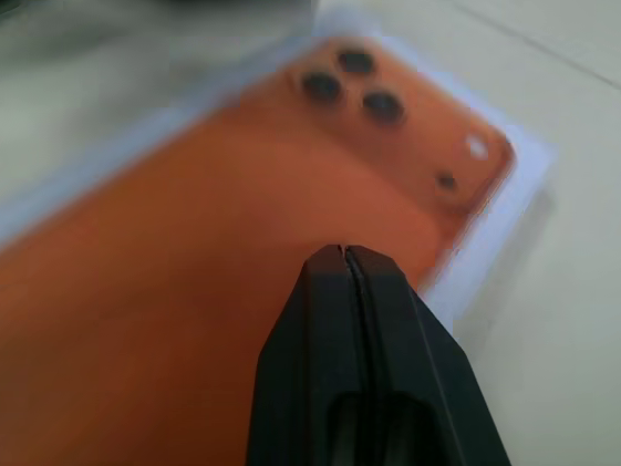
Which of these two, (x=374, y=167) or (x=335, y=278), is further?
(x=374, y=167)

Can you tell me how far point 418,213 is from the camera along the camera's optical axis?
0.117m

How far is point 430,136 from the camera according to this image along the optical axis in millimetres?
130

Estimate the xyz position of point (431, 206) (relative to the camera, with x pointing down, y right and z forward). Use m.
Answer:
(-0.007, 0.033, 0.119)

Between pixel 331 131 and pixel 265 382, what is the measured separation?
79 millimetres

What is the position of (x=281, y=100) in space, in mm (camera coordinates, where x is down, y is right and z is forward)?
(-38, -8, 124)

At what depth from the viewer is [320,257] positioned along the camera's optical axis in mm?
82

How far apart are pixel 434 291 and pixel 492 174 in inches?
1.81

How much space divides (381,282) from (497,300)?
6.9cm

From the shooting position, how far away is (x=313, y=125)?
120mm

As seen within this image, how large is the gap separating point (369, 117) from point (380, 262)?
2.38 inches

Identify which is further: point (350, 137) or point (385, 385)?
point (350, 137)

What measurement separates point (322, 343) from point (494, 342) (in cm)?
7.8

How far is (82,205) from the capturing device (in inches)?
3.72

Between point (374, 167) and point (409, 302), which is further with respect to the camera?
point (374, 167)

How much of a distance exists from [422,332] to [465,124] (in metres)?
0.095

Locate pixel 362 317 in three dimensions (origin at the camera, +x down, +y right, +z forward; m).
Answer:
(0.013, 0.008, 0.069)

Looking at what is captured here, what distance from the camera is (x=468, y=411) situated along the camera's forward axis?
58 millimetres

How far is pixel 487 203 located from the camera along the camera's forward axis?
120 mm

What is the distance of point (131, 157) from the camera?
0.106 m

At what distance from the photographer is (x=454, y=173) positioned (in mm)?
127
